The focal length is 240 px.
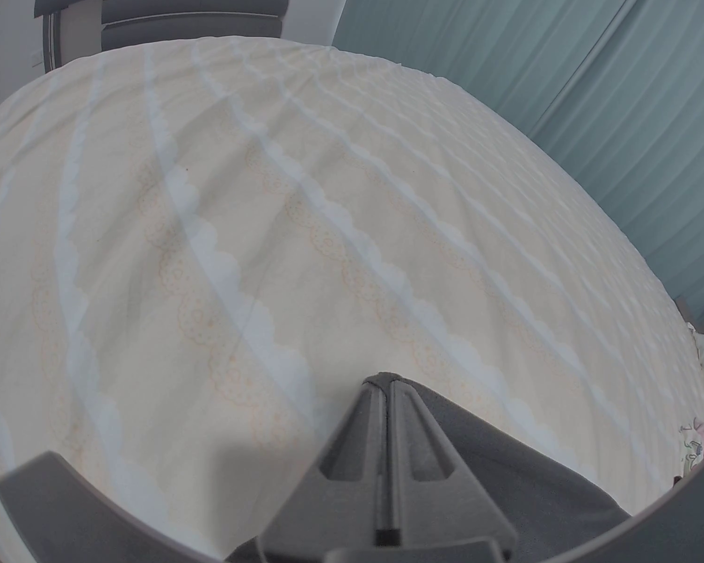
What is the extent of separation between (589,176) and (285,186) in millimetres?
1449

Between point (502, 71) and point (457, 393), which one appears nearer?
point (457, 393)

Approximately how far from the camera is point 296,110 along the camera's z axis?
0.219m

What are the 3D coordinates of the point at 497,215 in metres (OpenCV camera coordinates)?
(0.156, -0.070, 0.227)

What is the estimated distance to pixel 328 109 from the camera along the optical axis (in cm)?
24.3

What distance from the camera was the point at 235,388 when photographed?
0.091 metres

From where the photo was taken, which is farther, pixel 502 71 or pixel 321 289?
pixel 502 71

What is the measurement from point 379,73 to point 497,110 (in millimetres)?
994

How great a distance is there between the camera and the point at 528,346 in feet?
0.467

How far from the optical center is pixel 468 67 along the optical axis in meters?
0.956

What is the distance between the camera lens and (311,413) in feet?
0.309

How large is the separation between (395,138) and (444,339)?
0.231 m

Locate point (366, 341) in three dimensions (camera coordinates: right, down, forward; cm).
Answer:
(0.6, 2.9, 11.7)

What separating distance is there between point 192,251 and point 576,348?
0.942 feet

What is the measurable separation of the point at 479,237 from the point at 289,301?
0.166 m

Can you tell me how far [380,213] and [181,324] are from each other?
0.137 meters

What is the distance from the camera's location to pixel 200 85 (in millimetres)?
207

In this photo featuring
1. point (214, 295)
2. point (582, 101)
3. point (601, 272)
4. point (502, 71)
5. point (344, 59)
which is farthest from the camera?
point (502, 71)

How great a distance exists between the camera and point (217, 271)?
11.3cm

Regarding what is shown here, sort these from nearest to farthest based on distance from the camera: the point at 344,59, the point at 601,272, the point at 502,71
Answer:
the point at 601,272 → the point at 344,59 → the point at 502,71

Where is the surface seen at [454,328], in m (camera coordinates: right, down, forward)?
(0.060, 0.029, 0.135)

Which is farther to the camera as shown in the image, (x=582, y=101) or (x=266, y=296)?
(x=582, y=101)

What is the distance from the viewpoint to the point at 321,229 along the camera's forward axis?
14.5 cm
